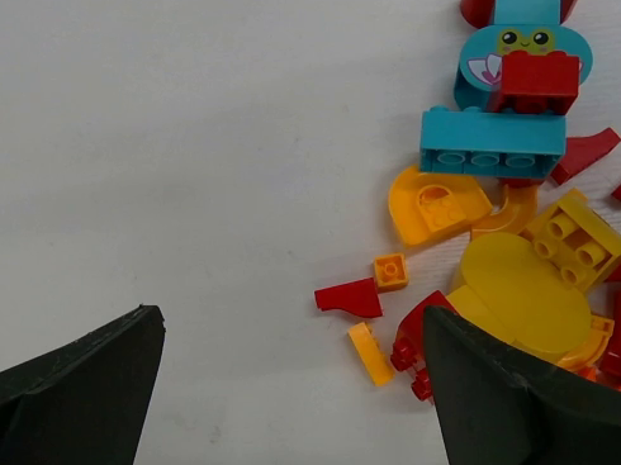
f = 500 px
**What's the length of the vector from the small orange bar located at (x=368, y=354) to the teal brick located at (x=494, y=141)?**
about 116 mm

**The point at (x=214, y=82) and the teal brick located at (x=494, y=141): which of them is farther from the lens?**
the point at (x=214, y=82)

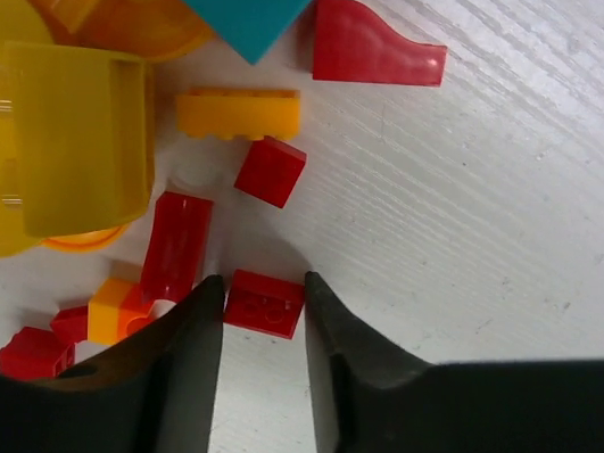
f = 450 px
**What's the length of the vector from the point at (x=312, y=322) to the longer red brick located at (x=176, y=247)?**
about 50 mm

**The point at (x=291, y=385) and the longer red brick located at (x=176, y=247): which of them is farther from the lens?**
the point at (x=291, y=385)

